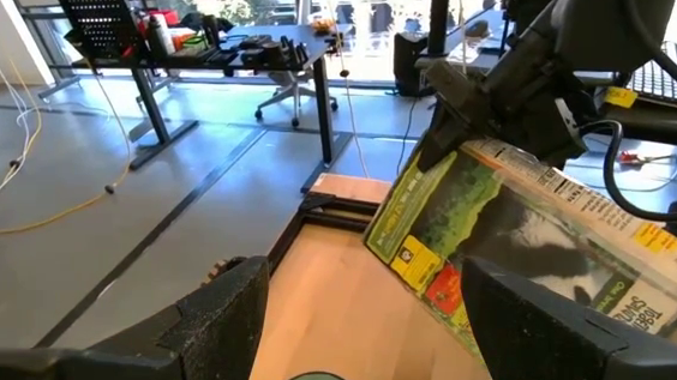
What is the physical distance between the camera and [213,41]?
2251mm

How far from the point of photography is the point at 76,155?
9.720 ft

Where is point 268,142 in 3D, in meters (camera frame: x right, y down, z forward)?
(-0.528, -0.356, 2.904)

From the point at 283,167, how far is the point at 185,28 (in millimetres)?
1055

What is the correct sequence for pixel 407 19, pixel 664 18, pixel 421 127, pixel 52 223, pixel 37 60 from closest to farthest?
1. pixel 664 18
2. pixel 52 223
3. pixel 421 127
4. pixel 407 19
5. pixel 37 60

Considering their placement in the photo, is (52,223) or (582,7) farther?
(52,223)

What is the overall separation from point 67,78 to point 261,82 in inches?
86.48

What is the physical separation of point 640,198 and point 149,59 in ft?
8.92

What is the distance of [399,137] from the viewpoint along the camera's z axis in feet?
8.98

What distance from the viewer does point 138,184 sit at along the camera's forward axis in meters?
2.57

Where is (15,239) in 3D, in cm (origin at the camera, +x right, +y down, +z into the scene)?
(-188.9, 28.7, 217.9)

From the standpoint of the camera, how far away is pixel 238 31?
97.32 inches

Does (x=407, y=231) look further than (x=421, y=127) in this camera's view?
No

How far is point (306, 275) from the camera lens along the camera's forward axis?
26.25 inches

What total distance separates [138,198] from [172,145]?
68.4 centimetres

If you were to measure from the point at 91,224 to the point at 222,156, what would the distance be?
947mm

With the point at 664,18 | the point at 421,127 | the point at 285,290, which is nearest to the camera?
the point at 664,18

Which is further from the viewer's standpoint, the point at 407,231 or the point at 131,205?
the point at 131,205

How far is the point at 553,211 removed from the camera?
1.097ft

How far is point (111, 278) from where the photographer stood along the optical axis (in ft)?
6.13

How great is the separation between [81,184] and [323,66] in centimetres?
185.9

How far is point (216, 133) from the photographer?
3.09m

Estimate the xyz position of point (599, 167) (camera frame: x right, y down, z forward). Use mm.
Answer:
(1533, -132, 2314)
